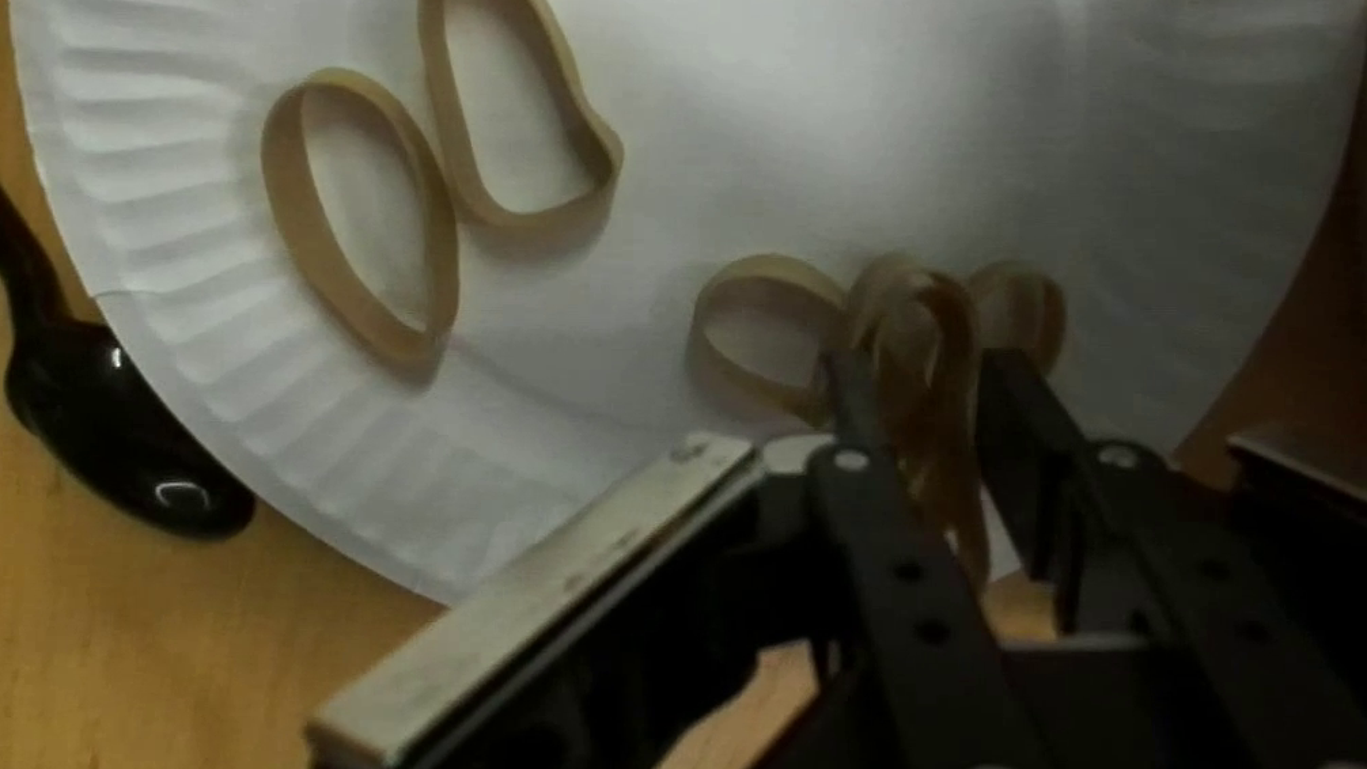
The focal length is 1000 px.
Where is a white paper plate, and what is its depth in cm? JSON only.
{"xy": [972, 45], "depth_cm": 17.9}
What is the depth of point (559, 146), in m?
0.19
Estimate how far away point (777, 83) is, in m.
0.18
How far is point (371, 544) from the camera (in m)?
0.20
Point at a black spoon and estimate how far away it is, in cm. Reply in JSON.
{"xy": [84, 401], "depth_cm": 19.6}
